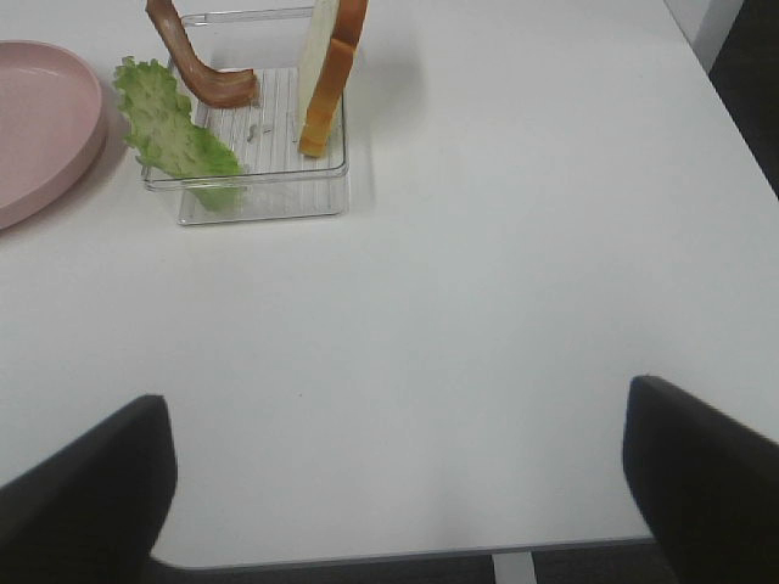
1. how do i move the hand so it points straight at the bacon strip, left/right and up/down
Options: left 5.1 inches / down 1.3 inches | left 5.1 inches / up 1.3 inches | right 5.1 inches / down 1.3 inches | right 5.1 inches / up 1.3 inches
left 5.1 inches / up 1.3 inches
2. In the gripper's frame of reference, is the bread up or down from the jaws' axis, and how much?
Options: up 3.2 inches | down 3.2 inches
up 3.2 inches
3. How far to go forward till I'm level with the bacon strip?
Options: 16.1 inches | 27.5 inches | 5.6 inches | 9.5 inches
16.1 inches
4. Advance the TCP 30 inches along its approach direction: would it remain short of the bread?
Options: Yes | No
No
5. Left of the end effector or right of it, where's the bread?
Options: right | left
left
